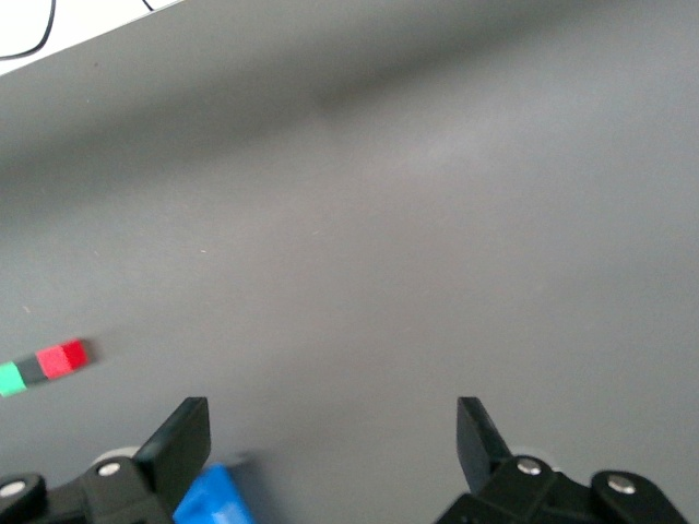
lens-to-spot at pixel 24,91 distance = 21.6 in
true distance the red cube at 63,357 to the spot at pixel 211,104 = 15.3 in
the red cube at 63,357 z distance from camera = 21.9 in
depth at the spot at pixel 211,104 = 21.5 in
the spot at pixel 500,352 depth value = 22.5 in
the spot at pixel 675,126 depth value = 21.2 in
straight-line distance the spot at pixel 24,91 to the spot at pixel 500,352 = 28.3 in
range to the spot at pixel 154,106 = 21.5 in
